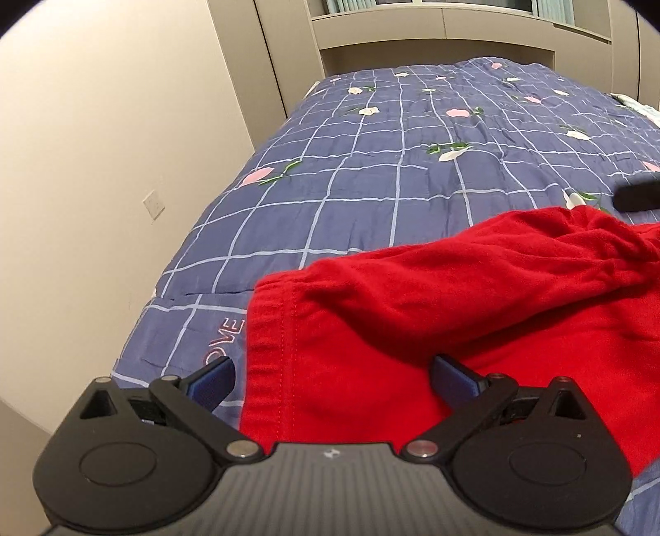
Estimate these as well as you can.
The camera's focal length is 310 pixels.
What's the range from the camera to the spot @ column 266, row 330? Close to 0.134 meters.
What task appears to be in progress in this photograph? Handling or folding a cloth item
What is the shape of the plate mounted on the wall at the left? The plate is roughly rectangular.
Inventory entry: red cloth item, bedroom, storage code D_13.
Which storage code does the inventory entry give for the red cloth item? The storage code given is D_13.
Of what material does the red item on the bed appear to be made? It appears to be made of soft fabric.
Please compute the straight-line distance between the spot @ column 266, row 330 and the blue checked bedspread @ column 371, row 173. Close to 0.232 meters.
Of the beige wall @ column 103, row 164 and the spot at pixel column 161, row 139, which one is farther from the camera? Probably the spot at pixel column 161, row 139.
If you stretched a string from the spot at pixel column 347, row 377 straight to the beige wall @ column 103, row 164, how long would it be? Close to 1.097 meters.
